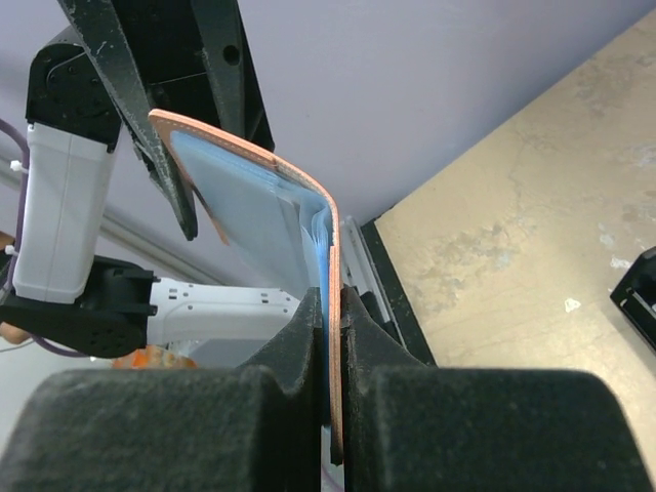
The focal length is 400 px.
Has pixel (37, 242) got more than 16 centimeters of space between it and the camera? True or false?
true
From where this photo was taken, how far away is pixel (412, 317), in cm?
60.2 centimeters
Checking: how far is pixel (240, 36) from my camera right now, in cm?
19.7 centimeters
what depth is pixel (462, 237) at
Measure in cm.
61.7 centimeters
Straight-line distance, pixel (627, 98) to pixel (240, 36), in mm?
583 millimeters
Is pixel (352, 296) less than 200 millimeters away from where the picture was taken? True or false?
true
